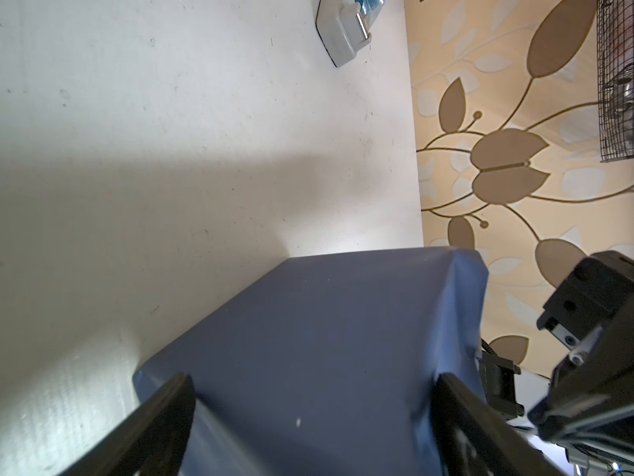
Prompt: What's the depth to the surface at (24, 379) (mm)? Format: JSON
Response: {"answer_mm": 98}

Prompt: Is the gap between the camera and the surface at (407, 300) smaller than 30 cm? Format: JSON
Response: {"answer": true}

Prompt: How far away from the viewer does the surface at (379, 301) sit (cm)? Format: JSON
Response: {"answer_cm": 12.8}

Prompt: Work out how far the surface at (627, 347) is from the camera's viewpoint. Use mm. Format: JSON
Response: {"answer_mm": 130}

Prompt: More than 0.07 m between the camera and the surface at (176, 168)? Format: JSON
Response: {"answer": true}

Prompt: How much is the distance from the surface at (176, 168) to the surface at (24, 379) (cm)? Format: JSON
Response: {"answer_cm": 10.3}

